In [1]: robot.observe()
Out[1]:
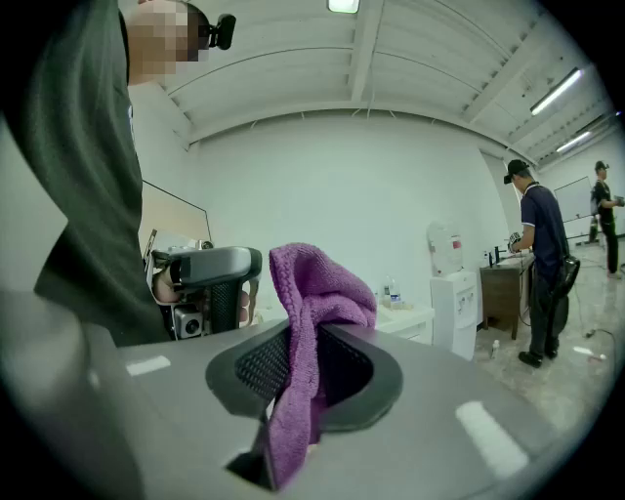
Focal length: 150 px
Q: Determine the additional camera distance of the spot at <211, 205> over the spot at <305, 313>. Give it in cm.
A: Roughly 117.1 cm.
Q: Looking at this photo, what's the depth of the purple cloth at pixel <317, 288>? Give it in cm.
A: 10.1 cm, roughly.
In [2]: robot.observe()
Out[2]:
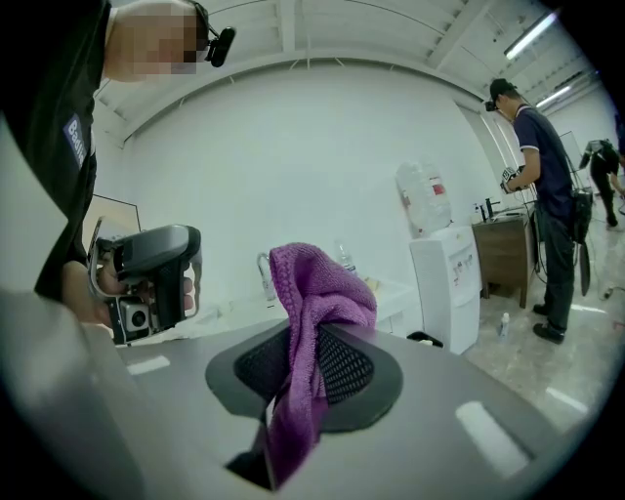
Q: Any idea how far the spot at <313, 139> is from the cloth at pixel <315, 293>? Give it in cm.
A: Around 109.0 cm, point to point.
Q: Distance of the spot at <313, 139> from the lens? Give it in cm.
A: It's about 87.3 cm away.
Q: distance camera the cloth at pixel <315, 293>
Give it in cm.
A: That's 10.1 cm.
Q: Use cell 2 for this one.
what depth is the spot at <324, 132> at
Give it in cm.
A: That's 87.8 cm.
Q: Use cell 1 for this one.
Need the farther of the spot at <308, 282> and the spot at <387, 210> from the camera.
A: That's the spot at <387, 210>.
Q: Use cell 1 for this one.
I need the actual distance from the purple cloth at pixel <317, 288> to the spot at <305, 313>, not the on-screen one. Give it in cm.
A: It's about 2.0 cm.
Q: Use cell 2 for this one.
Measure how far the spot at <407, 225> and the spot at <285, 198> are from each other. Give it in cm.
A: Close to 81.1 cm.
